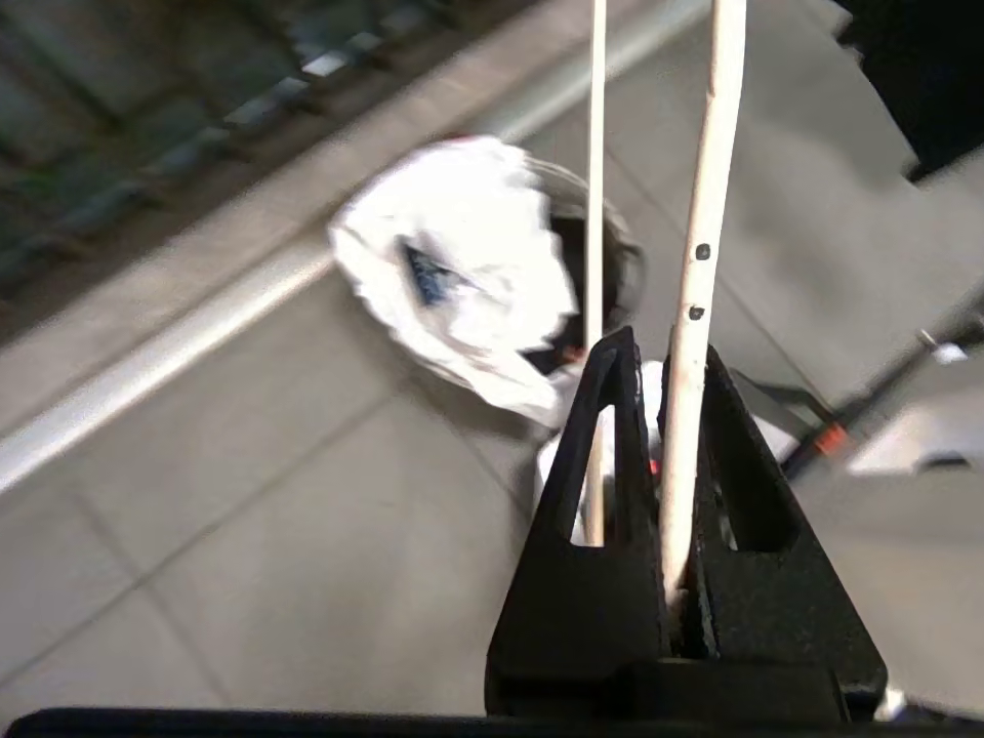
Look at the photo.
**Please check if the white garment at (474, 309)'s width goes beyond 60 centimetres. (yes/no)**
no

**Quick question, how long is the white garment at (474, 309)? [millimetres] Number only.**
424

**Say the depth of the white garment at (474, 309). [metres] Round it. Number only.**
0.87

